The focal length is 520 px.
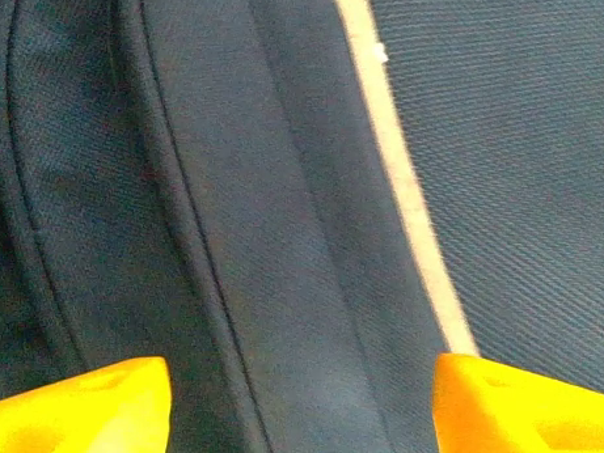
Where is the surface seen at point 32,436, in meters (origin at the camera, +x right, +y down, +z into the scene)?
(-0.038, 0.029, 0.073)

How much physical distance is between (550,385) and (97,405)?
66 millimetres

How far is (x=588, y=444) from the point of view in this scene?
0.237ft

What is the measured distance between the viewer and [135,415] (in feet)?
0.258

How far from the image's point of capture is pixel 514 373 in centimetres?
8.3

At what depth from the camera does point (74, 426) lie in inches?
2.73

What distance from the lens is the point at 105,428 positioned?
68 millimetres

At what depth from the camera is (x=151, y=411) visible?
85mm

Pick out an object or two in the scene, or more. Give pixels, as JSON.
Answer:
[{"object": "white piping", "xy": [384, 152]}, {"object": "student bag", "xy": [260, 219]}]

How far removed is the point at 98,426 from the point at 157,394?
2.2 cm

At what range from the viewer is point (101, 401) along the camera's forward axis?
0.074 meters

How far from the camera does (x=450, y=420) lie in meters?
0.087

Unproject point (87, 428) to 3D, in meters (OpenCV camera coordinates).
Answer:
(-0.028, 0.026, 0.067)
